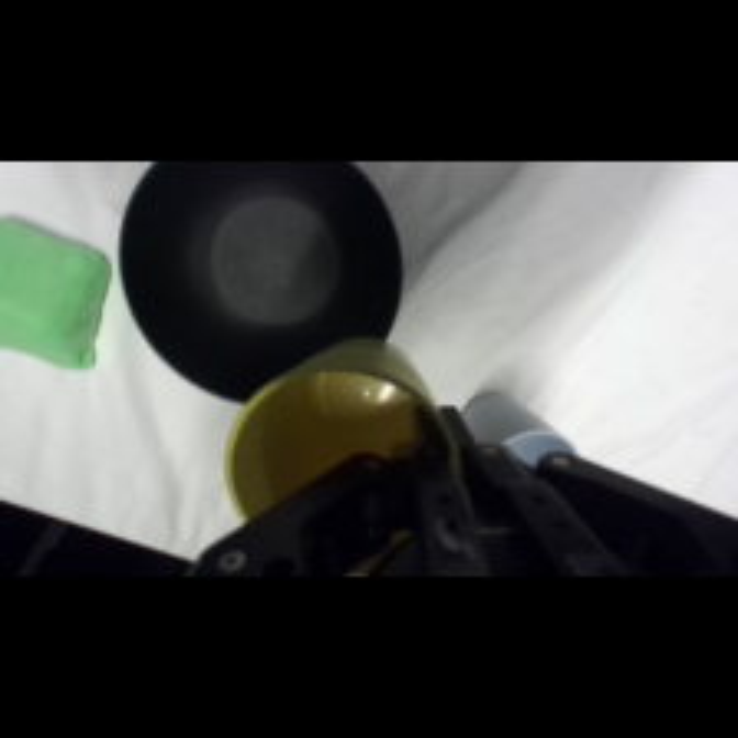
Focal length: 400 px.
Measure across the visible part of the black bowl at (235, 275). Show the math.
Real size ≈ 17.6 cm
Edge pixels: (126, 281), (400, 281)
Size in pixels = 400 - 126 = 274 px
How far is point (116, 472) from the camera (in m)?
0.368
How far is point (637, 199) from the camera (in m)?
0.310
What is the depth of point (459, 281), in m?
0.323
